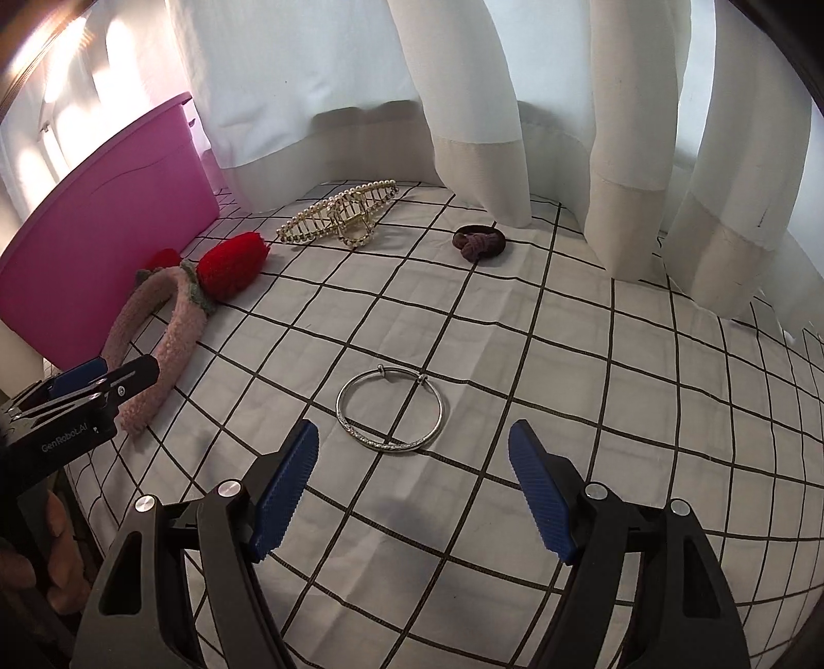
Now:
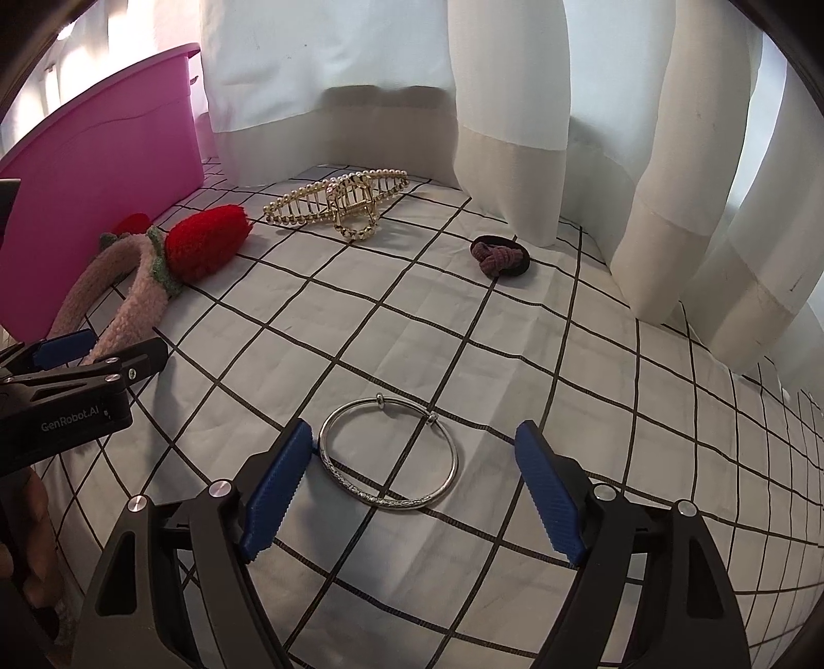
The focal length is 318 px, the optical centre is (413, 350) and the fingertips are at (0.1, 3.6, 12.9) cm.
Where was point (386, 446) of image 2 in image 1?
[389, 404]
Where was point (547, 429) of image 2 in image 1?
[522, 380]
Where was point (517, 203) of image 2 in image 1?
[490, 193]
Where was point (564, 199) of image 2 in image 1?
[533, 182]
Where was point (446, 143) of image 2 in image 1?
[426, 148]
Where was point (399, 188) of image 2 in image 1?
[390, 195]
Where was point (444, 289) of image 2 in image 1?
[432, 277]
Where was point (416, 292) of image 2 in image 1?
[408, 283]
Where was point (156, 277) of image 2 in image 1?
[194, 299]
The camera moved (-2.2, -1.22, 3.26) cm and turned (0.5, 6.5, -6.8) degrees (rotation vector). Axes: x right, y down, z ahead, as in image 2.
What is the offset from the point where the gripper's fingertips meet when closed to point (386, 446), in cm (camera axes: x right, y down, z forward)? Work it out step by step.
Match in image 1: (389, 404)
Lens distortion: small
Corrected for the turn = (389, 404) rotated by (-0.5, -6.5, 6.8) degrees = (346, 402)
Parallax in y = 402 − 446 = -44 px
Pixels from centre = 402 − 350 = 52 px
Depth = (focal length × move down − pixels from centre × move ahead) ÷ parallax = (318 × (-1.22) − 52 × 3.26) ÷ (-44) = (-387.96 − 169.52) ÷ (-44) = -557.48 ÷ (-44) = 12.7 cm
Right of the camera ≈ -1.1 cm
Down from the camera ≈ 4.0 cm
From the fingertips = (right, down, depth) − fingertips = (-1.1, 4.0, 12.7) − (0.1, 3.6, 12.9) = (-1.2, 0.4, -0.2) cm
If I closed now, would that point be between the fingertips? yes
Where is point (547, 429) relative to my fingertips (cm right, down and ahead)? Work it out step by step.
Match in image 1: (522, 380)
Lens distortion: too large to triangulate
Depth by eye ≈ 12.2 cm
Right of the camera ≈ 5.6 cm
Down from the camera ≈ 3.3 cm
From the fingertips = (right, down, depth) − fingertips = (5.6, 3.3, 12.2) − (0.1, 3.6, 12.9) = (5.5, -0.3, -0.7) cm
If I closed now, would that point be between the fingertips? no
